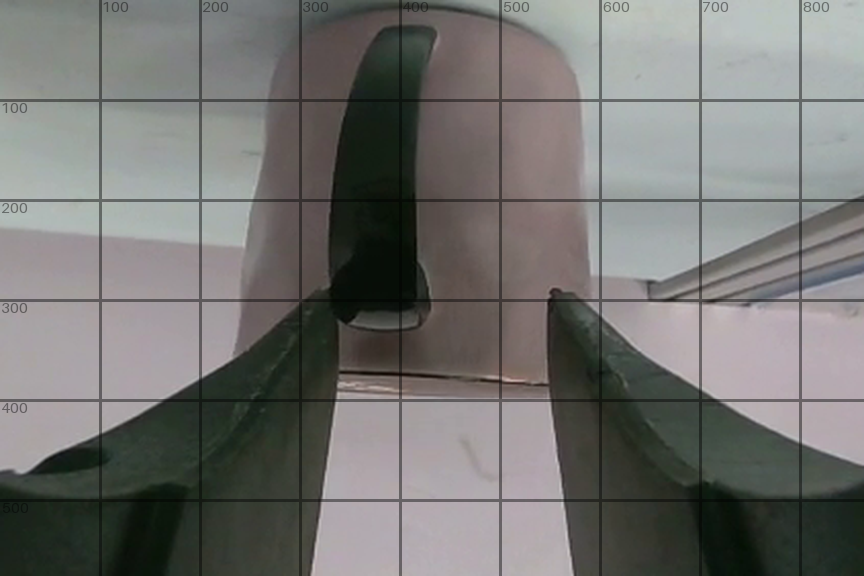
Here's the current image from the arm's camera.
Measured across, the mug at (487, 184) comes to 3 inches.
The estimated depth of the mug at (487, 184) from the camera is 7 inches.
